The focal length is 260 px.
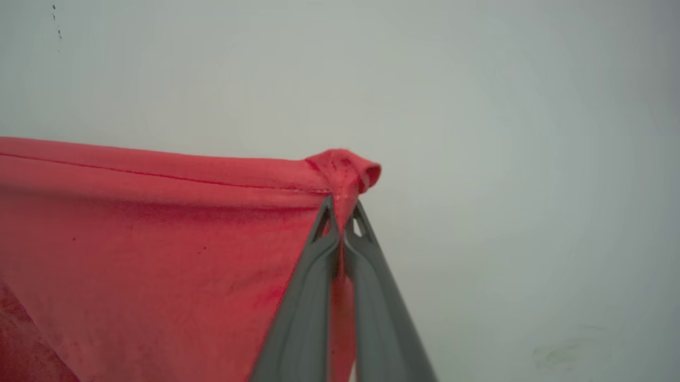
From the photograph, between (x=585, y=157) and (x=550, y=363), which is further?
(x=550, y=363)

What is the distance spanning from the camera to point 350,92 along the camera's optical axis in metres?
0.28

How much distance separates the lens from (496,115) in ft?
0.93

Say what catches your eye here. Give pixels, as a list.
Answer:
- garment (159, 238)

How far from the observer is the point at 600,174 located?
0.29m

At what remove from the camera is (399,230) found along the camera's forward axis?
31.9cm

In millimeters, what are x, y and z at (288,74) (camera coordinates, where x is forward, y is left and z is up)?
(282, 54, 124)

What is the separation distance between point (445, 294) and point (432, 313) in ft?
0.12

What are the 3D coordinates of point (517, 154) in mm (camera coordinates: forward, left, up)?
(287, -201, 37)

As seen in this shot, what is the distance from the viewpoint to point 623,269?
1.043 ft

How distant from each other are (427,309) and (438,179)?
184mm

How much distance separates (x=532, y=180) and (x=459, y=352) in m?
0.27

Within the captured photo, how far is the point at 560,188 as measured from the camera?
0.29m

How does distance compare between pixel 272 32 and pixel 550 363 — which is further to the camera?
pixel 550 363

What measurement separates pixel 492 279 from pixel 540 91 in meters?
0.23

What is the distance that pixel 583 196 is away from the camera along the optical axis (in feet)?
0.97

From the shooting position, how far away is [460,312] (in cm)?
34.9
